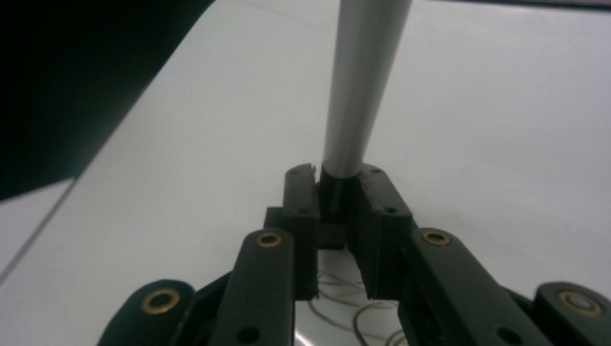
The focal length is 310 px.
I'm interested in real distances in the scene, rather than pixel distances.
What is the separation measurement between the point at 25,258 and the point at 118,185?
7.6 cm

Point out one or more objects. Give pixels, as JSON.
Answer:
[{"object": "grey marker", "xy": [360, 87]}]

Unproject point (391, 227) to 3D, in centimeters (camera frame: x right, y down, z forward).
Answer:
(2.1, 1.3, 7.5)

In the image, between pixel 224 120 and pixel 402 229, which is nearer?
pixel 402 229

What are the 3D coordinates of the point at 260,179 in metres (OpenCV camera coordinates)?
(-0.021, 0.003, 0.150)

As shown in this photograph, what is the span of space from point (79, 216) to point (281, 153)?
0.437 ft

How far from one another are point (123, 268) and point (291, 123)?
0.111 metres

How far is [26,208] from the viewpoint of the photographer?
33.3 centimetres

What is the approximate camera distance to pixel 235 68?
19.4 centimetres

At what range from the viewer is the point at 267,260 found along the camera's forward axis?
6.5 cm

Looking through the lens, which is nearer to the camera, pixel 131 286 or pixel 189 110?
pixel 131 286

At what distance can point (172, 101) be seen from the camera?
0.201 metres

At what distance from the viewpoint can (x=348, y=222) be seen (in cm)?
10.4

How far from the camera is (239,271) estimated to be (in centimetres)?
6.2

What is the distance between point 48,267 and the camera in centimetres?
17.8

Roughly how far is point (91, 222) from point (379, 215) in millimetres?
177

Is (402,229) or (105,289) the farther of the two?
(105,289)

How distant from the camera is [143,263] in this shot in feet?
0.500
